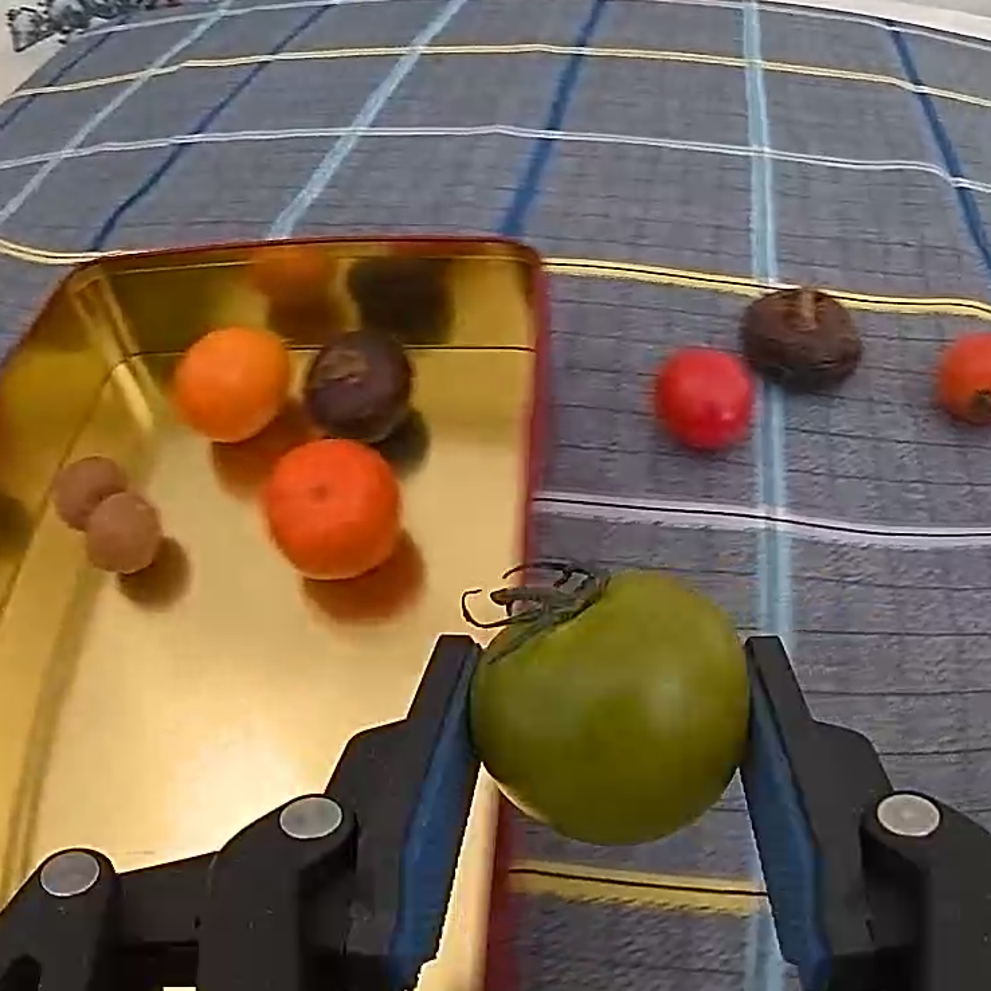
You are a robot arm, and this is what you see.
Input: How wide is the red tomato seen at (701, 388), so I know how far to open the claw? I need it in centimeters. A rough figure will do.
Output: 3 centimeters
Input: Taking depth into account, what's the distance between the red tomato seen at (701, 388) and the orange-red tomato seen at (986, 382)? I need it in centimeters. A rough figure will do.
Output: 10 centimeters
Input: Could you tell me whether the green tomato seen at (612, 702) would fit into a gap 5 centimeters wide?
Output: Yes
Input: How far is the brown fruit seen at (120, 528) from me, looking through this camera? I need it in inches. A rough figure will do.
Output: 8 inches
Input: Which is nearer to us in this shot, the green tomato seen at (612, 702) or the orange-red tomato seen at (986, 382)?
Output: The green tomato
